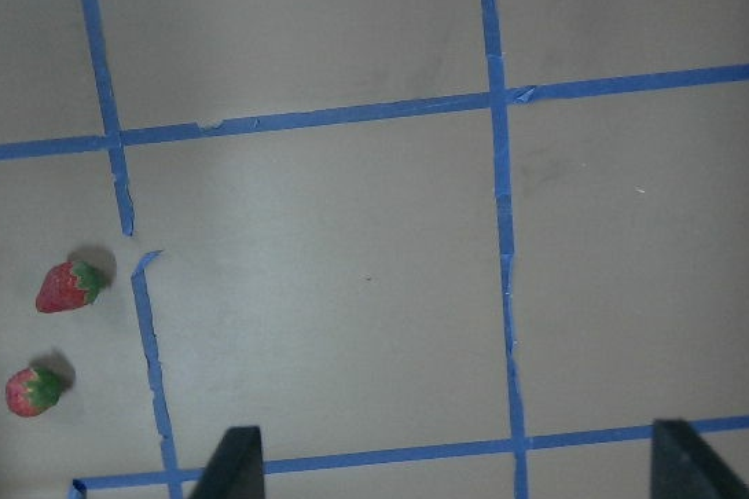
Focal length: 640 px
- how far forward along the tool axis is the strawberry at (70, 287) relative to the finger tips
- Roughly 23.2 cm.
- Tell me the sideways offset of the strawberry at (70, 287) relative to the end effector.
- My estimate is 22.1 cm to the left.
